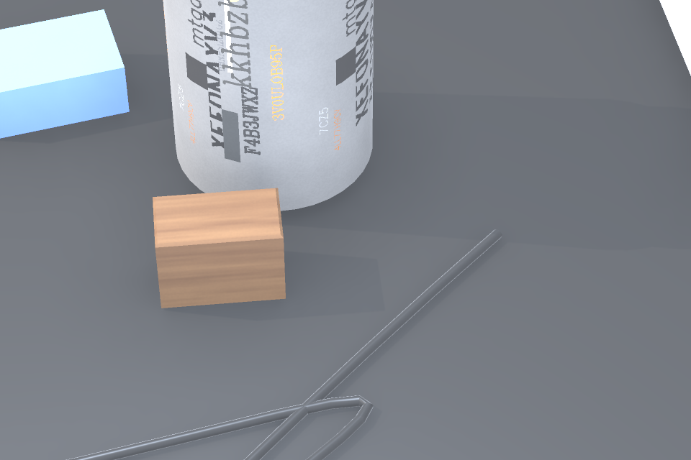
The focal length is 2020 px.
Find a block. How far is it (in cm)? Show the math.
Location: (219, 247)
Edge pixels: (155, 252), (283, 243)
Span in the image = √((283 - 155)² + (252 - 243)²) = 128 px
Actual span ≈ 4.1 cm
Depth = focal length × actual span / span in the image = 2020 × 4.1 / 128 = 64.7 cm
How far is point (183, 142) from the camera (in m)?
0.695
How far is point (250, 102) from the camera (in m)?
0.659
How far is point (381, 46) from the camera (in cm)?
76.4
